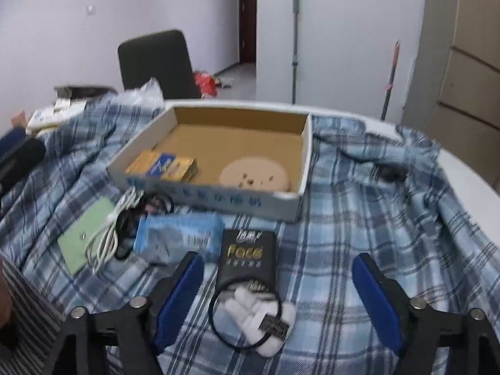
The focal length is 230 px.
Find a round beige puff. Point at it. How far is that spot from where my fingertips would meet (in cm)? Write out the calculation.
Where the fingertips would meet: at (277, 257), depth ≈ 12.9 cm
Round beige puff: at (255, 175), depth ≈ 26.8 cm
Forward = object depth - fingertip depth = 26.8 - 12.9 = 13.9 cm
Right of the fingertips ≈ -2.4 cm
Down from the fingertips ≈ -5.7 cm
Straight-line distance = √(forward² + right² + down²) = √(13.9² + (-2.4)² + (-5.7)²) = 15.2 cm
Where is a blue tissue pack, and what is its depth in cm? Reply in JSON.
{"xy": [178, 236], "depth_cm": 18.6}
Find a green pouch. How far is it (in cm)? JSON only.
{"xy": [86, 232], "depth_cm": 20.5}
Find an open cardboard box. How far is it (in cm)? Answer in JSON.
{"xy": [307, 152], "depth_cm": 27.0}
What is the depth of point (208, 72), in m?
2.945
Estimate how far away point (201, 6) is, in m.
2.197
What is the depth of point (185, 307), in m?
0.083
